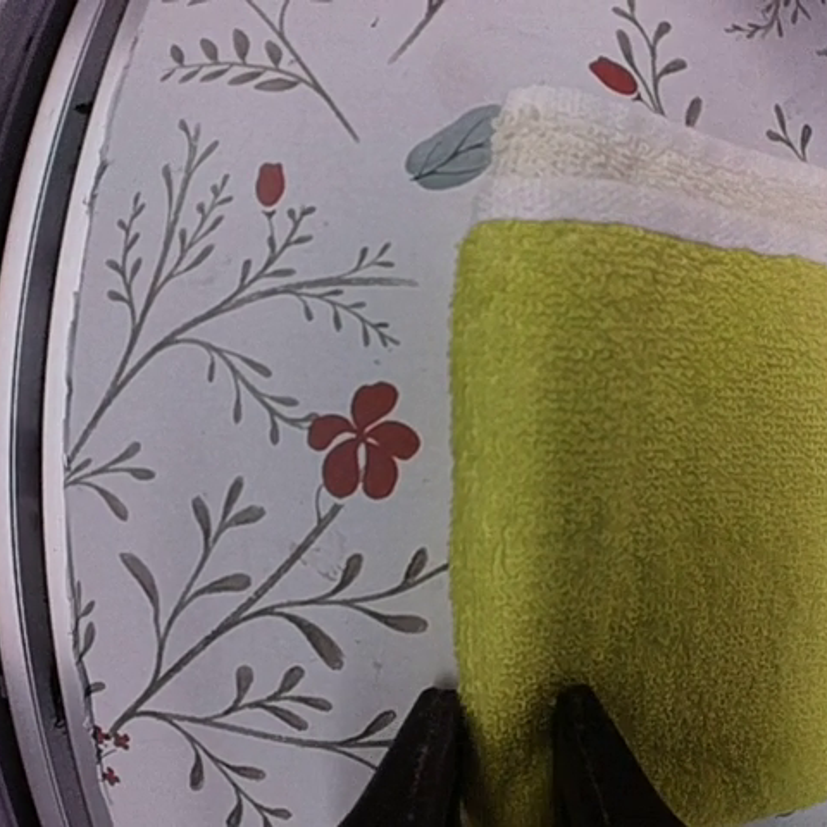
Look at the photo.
How big is the gap between the gripper tips and the yellow-green towel near column 748, row 388? 69 mm
